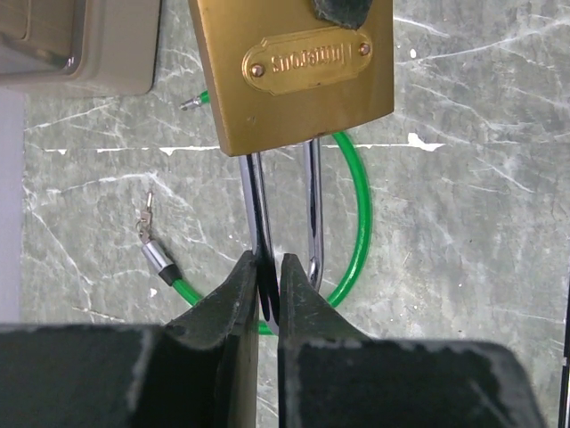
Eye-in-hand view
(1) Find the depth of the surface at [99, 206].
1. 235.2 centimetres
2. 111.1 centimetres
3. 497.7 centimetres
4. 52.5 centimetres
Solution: 4
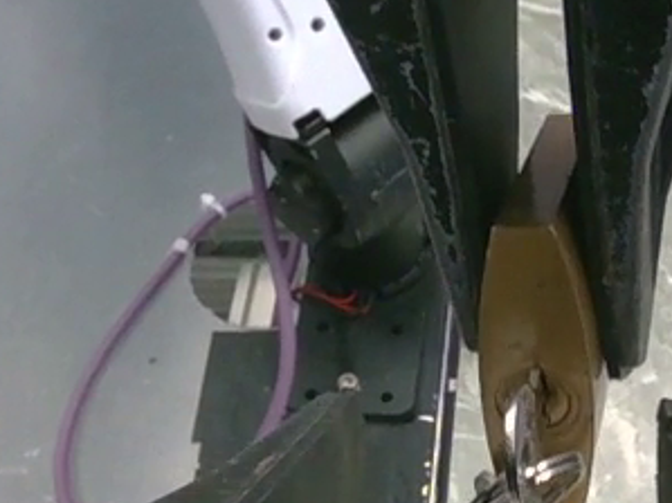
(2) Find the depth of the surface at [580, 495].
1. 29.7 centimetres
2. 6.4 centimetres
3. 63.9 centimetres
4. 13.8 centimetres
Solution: 4
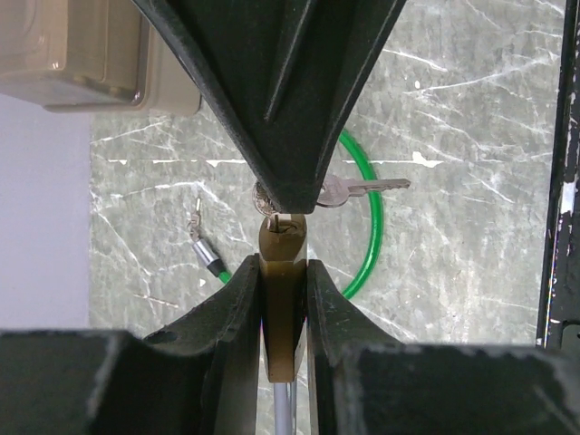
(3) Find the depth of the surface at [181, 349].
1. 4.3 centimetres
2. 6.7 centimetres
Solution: 2
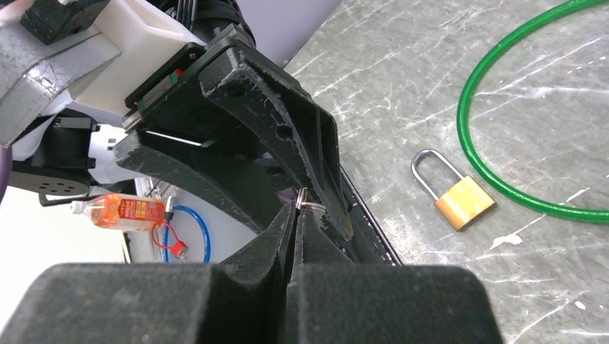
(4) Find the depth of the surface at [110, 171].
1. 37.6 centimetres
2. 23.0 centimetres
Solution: 1
